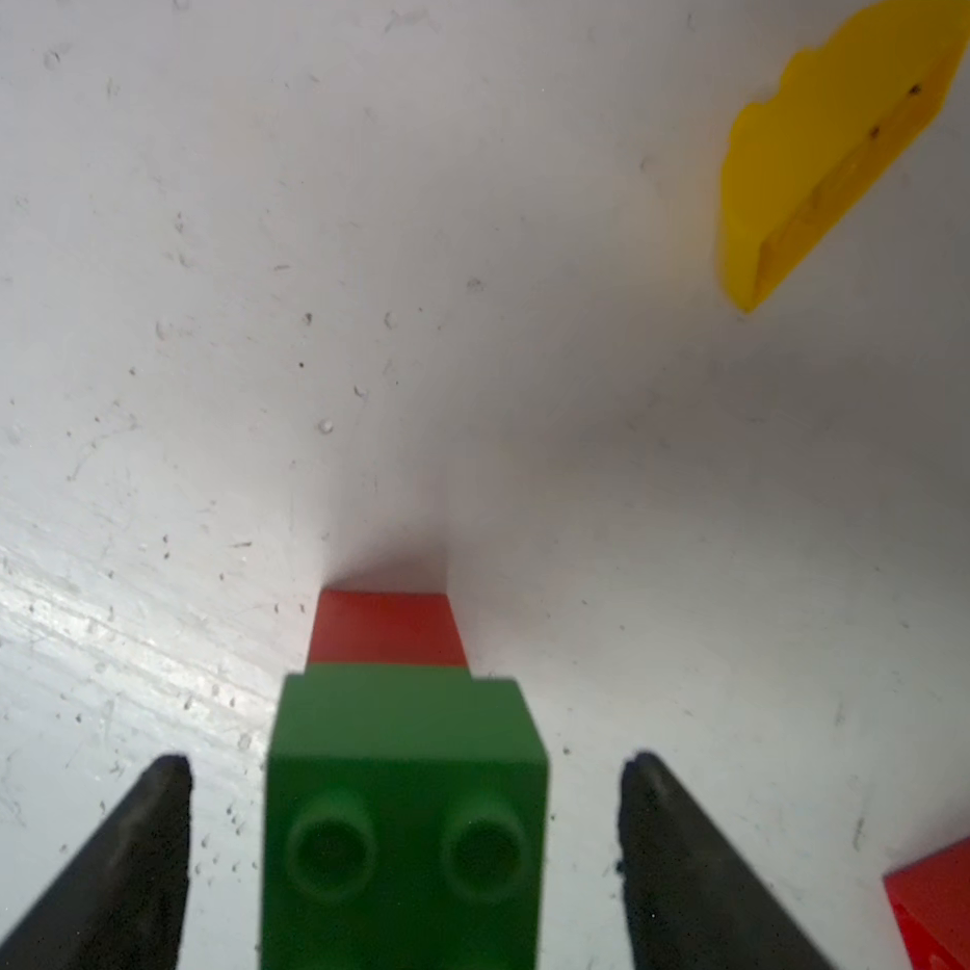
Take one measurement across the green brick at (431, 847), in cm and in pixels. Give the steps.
Actual size ≈ 3.0 cm
Edges: (265, 842), (542, 851)
Size in the image = √((542 − 265)² + (851 − 842)²) = 277 px
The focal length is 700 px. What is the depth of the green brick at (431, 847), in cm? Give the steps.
Depth = focal length × actual size / size in the image = 700 × 3.0 / 277 = 7.6 cm
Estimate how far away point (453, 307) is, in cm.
17.0
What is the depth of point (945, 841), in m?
0.186
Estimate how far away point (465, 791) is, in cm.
7.6
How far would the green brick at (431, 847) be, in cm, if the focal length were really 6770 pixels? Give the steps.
Depth = focal length × actual size / size in the image = 6770 × 3.0 / 277 = 73.3 cm
